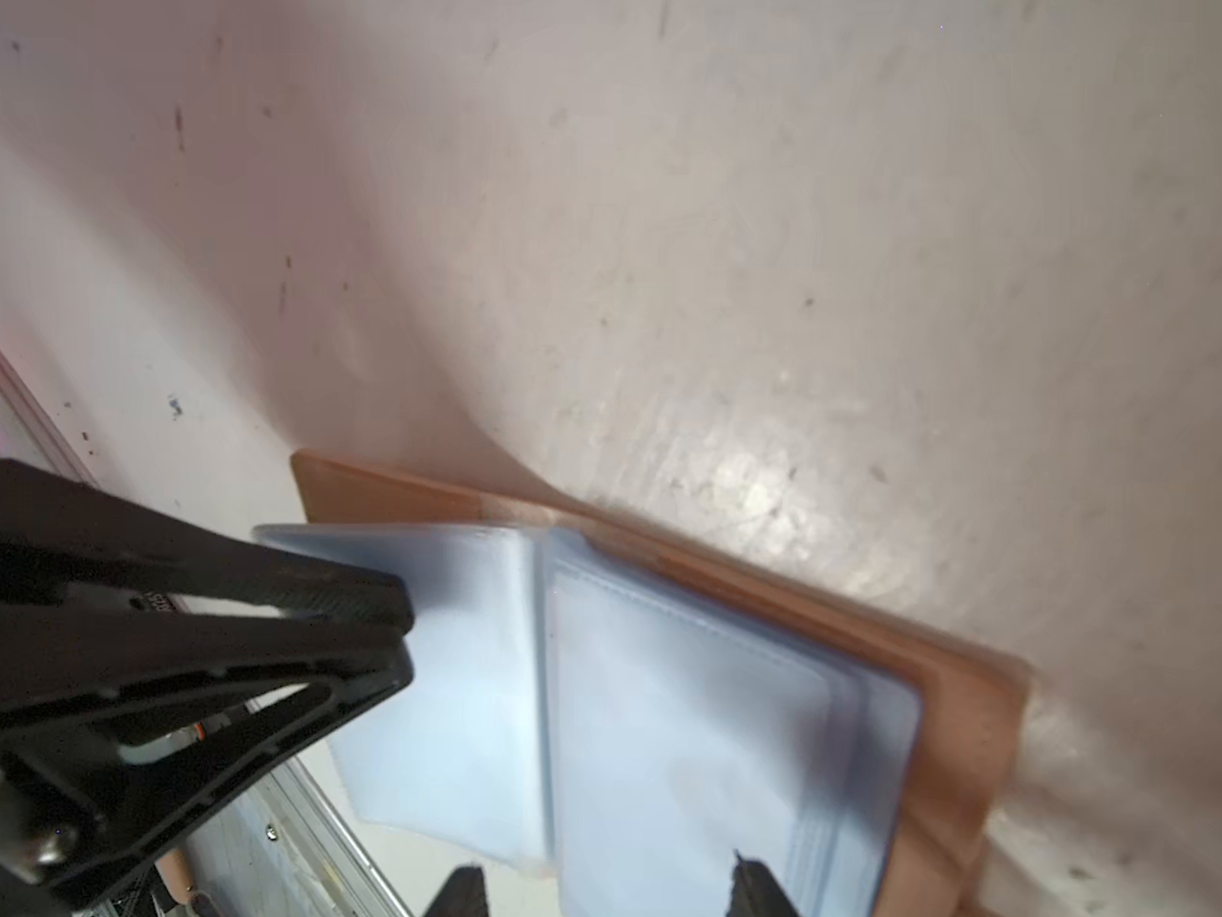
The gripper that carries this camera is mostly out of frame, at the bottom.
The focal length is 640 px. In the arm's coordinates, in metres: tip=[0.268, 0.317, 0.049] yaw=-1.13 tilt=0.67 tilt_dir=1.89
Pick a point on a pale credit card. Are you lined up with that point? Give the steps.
Pale credit card: at (686, 747)
Spot straight below the gripper: (733, 766)
Error right in the picture ≈ -0.010 m
Error up in the picture ≈ -0.001 m
Picture right, in the arm's axes = (cos(yaw), sin(yaw)) = (cos(-1.13), sin(-1.13)) = (0.427, -0.904)
Picture up, in the arm's axes = (-sin(yaw), cos(yaw)) = (0.904, 0.427)
Move = error right * picture right + error up * picture up = -0.010 * (0.427, -0.904) + (-0.001) * (0.904, 0.427) = (-0.005, 0.009) m
Target = tip + move = (0.268, 0.317) + (-0.005, 0.009) = (0.263, 0.326) m
Distance to move = sqrt((-0.005)^2 + 0.009^2) = 0.010 m
Lined up (within 0.02 m)? 0.010 < 0.02, so yes
